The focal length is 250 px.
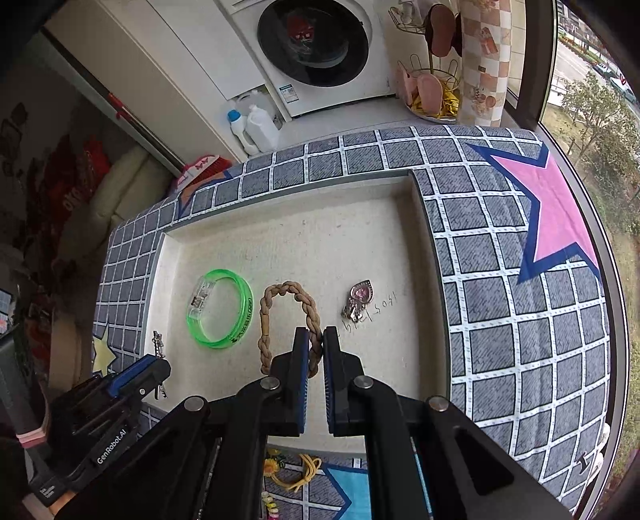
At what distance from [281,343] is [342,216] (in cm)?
12.5

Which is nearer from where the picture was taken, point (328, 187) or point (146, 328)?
point (328, 187)

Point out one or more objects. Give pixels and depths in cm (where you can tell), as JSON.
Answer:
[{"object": "braided rope bracelet", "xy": [286, 324]}, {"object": "pink-stoned pendant", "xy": [359, 300], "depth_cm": 18.4}]

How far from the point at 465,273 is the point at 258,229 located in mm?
201

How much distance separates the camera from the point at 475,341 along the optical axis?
0.496 feet

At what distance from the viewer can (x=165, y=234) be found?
268 millimetres

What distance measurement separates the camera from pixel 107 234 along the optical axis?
82.9 cm

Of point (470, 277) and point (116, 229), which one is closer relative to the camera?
point (470, 277)

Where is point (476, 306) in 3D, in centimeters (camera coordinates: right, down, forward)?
(12.6, 2.5, 15.9)

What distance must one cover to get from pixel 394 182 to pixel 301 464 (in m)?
0.252

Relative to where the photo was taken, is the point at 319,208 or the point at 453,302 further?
the point at 319,208

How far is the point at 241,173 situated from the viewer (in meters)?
0.293

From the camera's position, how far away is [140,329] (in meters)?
0.276

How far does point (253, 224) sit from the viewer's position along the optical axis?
10.02 inches

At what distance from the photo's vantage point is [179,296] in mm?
261

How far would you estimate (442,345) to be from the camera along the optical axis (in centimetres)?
13.8

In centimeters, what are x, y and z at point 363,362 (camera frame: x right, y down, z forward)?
(3.7, 6.6, 17.2)

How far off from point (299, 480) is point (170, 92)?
1155mm
